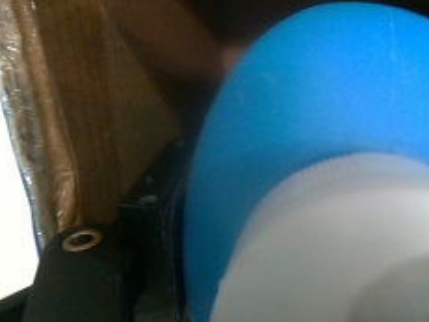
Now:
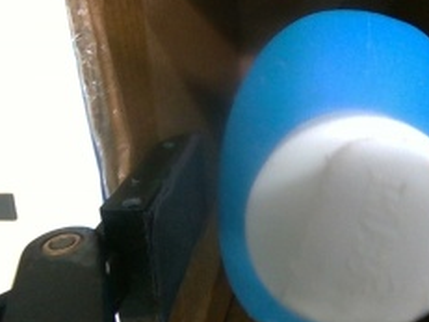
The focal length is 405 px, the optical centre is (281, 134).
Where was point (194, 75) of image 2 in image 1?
[167, 73]
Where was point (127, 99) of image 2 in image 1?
[70, 112]
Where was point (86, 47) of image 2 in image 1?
[5, 42]
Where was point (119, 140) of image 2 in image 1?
[58, 168]
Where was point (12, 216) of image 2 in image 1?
out of view
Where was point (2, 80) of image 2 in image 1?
out of view
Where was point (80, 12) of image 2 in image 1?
out of view
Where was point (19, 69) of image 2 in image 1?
out of view
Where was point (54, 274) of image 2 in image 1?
on the gripper
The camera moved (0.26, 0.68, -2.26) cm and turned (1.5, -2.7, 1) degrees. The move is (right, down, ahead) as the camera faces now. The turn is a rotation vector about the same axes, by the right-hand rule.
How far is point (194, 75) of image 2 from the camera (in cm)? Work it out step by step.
Same point in image 1: (167, 73)
Lens distortion: small
With the camera's turn undone = (167, 73) rotated by (-1.5, 2.7, -1) degrees = (187, 86)
Shift in y = 86 - 75 = 11 px
Pixels from centre = 86 - 134 = -48 px
Depth = (focal length * move down - pixels from centre * move ahead) / shift = (405 * 0.68 - (-48) * (-2.26)) / 11 = (275.4 - 108.48) / 11 = 166.92 / 11 = 15.2 cm
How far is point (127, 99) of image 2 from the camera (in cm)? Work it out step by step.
Same point in image 1: (70, 112)
Lens distortion: small
With the camera's turn undone = (70, 112) rotated by (-1.5, 2.7, -1) degrees = (94, 126)
Shift in x = 94 - 127 = -33 px
Pixels from centre = 94 - 281 = -187 px
Depth = (focal length * move right - pixels from centre * move ahead) / shift = (405 * 0.26 - (-187) * (-2.26)) / (-33) = (105.3 - 422.62) / (-33) = -317.32 / (-33) = 9.6 cm
